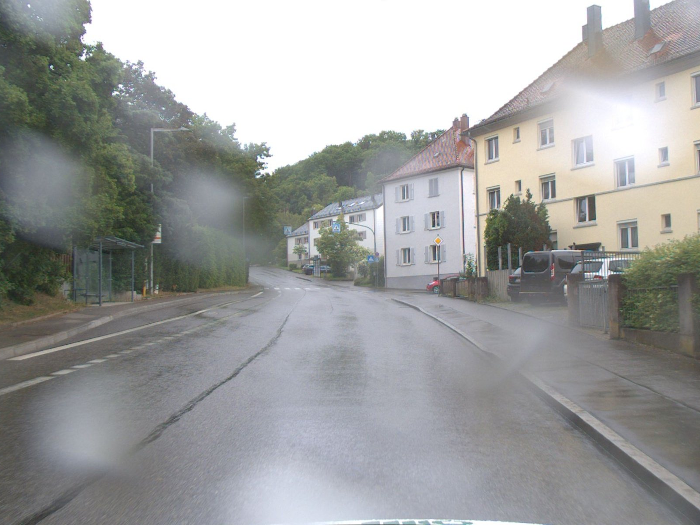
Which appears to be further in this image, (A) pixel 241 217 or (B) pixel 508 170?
(A) pixel 241 217

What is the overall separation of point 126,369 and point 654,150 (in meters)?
26.7

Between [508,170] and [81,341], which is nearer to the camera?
[81,341]

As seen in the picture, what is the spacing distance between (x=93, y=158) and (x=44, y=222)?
13.1ft

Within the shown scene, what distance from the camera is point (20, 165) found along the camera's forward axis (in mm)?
16783

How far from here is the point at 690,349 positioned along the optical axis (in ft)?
34.4

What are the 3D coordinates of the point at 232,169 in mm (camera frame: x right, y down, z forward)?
(-10740, -8075, 64978)

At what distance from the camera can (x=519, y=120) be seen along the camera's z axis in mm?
37839

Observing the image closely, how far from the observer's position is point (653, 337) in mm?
11936

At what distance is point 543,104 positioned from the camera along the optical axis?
1415 inches

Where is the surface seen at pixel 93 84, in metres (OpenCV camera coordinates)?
(-6.72, -4.46, 18.81)

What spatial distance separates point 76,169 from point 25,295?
4.28 meters

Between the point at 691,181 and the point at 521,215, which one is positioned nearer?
the point at 691,181

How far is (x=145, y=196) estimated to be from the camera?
3574cm

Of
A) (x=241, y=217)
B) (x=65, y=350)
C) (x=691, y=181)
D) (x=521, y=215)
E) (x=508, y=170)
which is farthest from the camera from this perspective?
(x=241, y=217)

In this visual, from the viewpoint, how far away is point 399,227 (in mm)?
64014

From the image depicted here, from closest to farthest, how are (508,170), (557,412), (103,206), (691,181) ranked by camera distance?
(557,412) < (103,206) < (691,181) < (508,170)

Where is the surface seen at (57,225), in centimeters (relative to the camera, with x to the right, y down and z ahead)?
(-742, -89, 1829)

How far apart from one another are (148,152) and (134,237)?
29.2 feet

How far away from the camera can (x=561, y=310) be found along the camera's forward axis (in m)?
20.5

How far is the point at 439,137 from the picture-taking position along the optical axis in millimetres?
65454

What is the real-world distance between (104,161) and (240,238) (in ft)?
157

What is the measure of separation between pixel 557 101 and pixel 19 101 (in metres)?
26.3
